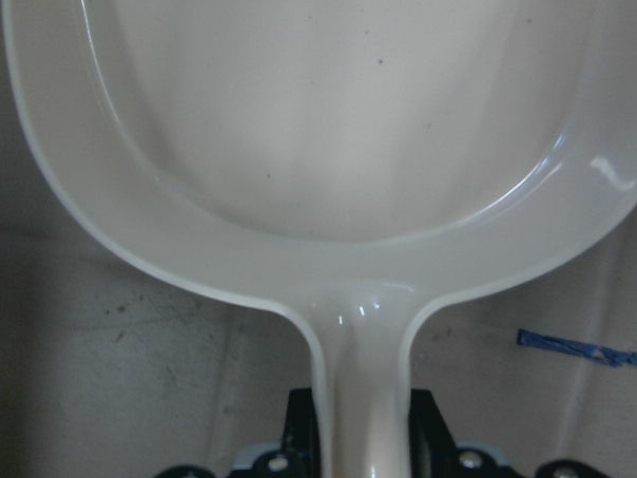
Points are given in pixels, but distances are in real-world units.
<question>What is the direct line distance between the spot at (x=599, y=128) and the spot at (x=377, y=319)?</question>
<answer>115 millimetres</answer>
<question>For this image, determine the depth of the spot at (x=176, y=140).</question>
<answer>204 millimetres</answer>
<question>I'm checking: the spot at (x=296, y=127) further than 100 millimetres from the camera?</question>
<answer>yes</answer>
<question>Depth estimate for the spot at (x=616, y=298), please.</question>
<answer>336 millimetres</answer>
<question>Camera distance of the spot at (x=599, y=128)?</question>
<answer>184 millimetres</answer>
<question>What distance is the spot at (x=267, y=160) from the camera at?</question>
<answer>207 millimetres</answer>
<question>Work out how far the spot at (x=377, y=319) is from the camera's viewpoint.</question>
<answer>155 millimetres</answer>
